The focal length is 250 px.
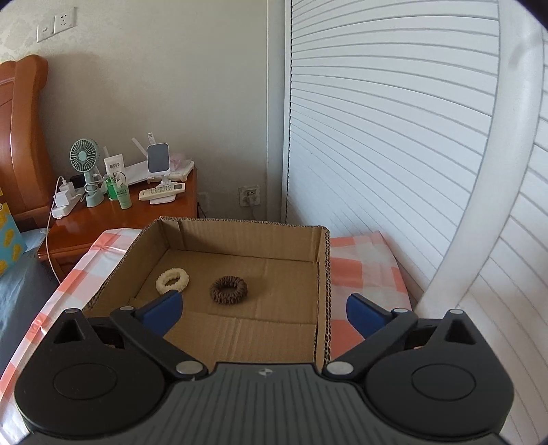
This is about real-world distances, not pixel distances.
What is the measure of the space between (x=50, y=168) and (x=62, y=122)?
0.186 m

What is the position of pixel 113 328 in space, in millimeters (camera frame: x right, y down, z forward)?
(-51, 31, 71)

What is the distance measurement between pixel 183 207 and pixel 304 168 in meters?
0.386

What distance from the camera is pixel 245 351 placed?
10.17 inches

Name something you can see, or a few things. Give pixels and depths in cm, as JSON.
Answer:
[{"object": "cream scrunchie", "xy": [172, 281], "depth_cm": 33.8}, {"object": "brown scrunchie", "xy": [228, 290], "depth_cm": 32.6}]

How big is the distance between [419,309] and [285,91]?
0.781m

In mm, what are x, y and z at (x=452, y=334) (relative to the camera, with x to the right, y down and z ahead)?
(71, 38, 72)

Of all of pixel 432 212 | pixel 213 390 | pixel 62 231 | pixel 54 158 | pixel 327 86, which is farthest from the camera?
pixel 54 158

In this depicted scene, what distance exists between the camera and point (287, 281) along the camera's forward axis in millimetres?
344

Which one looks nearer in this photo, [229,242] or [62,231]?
[229,242]

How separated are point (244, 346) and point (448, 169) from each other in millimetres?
334

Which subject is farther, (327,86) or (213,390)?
(327,86)

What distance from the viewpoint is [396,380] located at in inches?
1.95

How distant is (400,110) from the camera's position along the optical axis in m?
0.325

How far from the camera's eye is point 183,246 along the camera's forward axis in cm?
39.1

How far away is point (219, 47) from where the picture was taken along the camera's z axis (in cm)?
68.0

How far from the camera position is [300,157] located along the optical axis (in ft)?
2.634

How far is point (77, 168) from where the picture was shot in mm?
613
